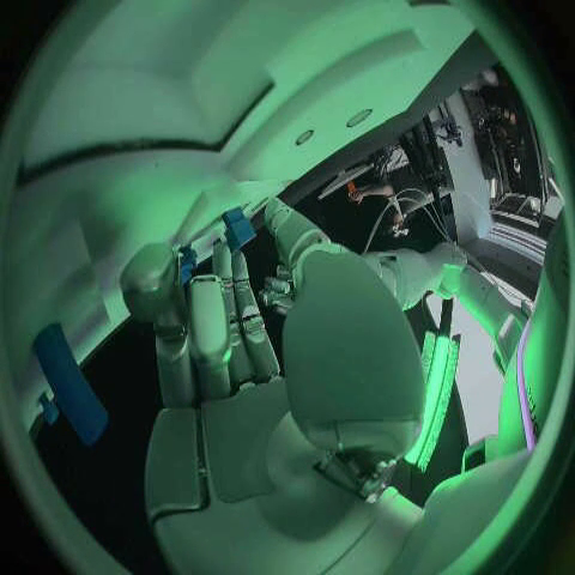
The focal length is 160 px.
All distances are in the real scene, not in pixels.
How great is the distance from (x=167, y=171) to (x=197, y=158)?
14mm

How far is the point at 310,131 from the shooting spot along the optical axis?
7.8cm

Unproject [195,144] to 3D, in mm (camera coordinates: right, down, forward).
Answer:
(-35, -46, 49)

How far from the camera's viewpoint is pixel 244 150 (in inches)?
2.90

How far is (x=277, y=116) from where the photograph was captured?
61 mm

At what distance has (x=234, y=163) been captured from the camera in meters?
0.079

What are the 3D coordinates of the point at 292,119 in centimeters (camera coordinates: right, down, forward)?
(0.4, -6.5, 6.2)

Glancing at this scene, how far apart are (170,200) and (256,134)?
0.052 m

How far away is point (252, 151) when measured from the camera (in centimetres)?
7.4

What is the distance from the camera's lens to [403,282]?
10.51 inches

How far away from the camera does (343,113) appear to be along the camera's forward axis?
0.072 metres

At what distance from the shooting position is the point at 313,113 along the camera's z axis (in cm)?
6.1

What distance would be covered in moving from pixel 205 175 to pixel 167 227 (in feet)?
0.131

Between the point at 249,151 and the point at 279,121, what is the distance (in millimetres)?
21

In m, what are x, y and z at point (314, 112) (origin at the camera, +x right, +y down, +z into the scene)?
(0.015, -0.070, 0.061)

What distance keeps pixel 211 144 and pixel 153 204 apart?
0.036 metres

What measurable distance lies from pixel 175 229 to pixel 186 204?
0.082ft

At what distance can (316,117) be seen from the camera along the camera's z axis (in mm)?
67
